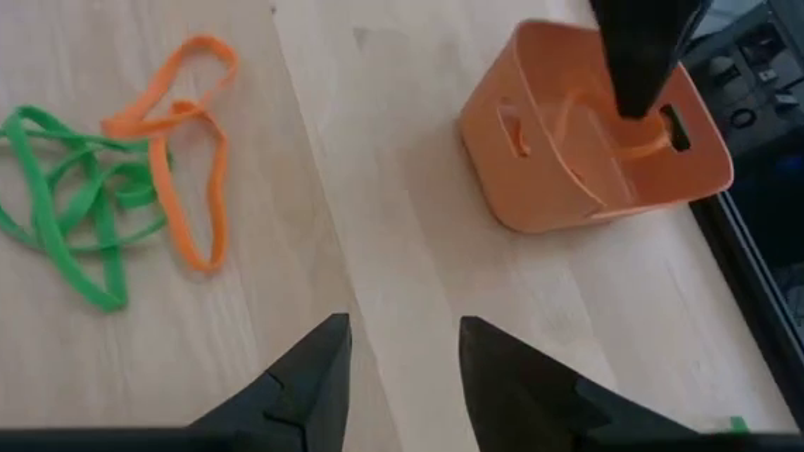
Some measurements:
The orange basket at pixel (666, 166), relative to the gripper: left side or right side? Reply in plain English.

Right, as far as I can tell.

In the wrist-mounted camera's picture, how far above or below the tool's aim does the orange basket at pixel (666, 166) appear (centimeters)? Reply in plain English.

Just 0.7 cm up.

